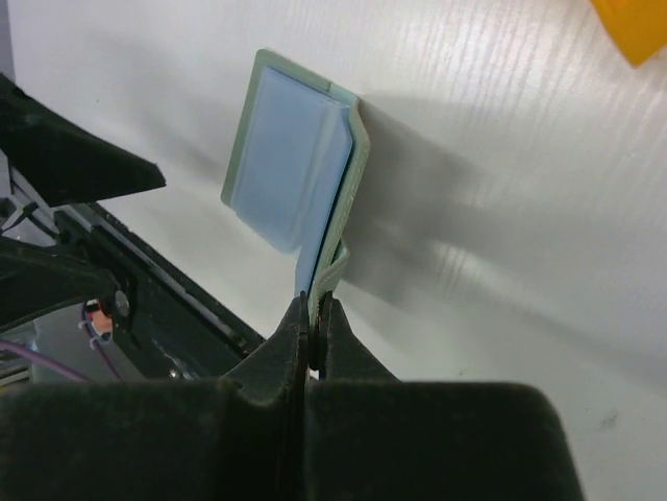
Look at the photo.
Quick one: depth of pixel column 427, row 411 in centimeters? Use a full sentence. The range from the camera to pixel column 427, row 411 is 3.3 cm.
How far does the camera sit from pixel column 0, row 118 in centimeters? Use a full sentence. The distance from the camera to pixel column 0, row 118 is 21.1 cm.
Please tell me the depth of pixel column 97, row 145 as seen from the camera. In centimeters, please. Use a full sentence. Pixel column 97, row 145 lies at roughly 22.6 cm from the camera.
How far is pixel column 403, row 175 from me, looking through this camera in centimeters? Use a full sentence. Pixel column 403, row 175 is at a depth of 20.2 cm.
